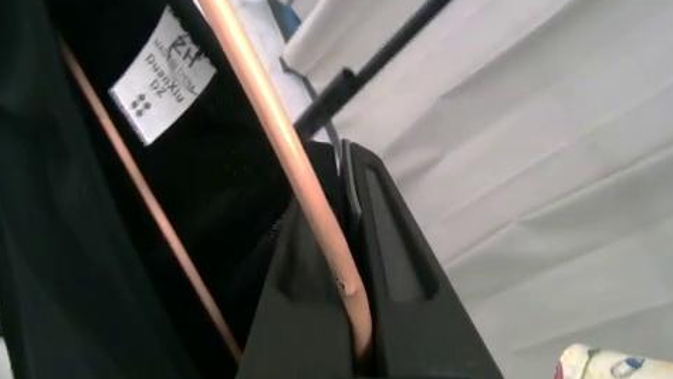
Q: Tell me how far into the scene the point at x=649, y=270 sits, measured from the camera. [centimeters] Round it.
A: About 108 centimeters from the camera.
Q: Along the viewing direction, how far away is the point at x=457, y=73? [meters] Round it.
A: The depth is 1.35 meters.
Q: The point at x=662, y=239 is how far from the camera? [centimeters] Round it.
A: Its depth is about 106 centimeters.
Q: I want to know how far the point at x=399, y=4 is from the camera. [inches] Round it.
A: Approximately 58 inches.
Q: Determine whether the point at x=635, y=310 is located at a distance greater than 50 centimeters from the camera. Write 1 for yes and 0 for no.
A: 1
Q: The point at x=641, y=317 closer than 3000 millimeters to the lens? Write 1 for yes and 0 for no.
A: 1
